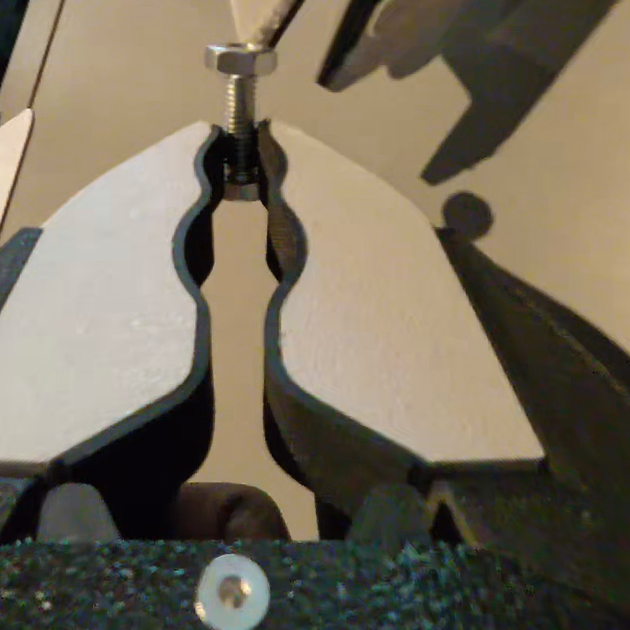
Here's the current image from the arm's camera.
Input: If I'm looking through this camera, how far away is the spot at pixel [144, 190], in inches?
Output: 3.9
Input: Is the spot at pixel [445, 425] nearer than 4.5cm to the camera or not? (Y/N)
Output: N
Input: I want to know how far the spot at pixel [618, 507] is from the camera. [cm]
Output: 7.1
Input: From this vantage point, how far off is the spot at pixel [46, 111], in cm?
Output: 47.4
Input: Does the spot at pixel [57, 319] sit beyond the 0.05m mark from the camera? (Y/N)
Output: Y
